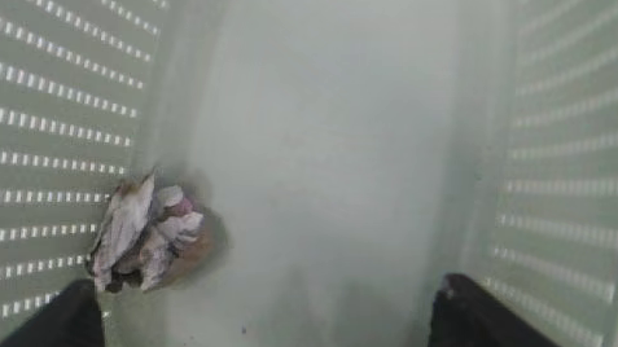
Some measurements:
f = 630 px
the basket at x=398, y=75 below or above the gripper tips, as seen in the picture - above
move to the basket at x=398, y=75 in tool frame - 5cm right, 1cm up and 12cm forward
